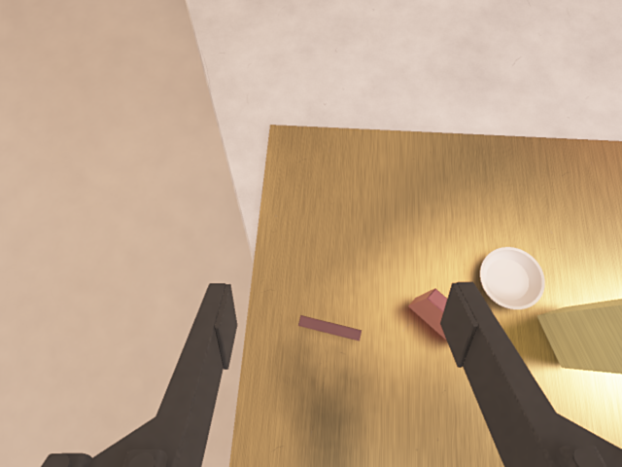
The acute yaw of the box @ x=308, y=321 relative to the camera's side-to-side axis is 14 degrees.
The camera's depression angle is 73 degrees.
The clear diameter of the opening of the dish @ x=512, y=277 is 4.9 cm.
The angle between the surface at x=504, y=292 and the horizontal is 0 degrees.
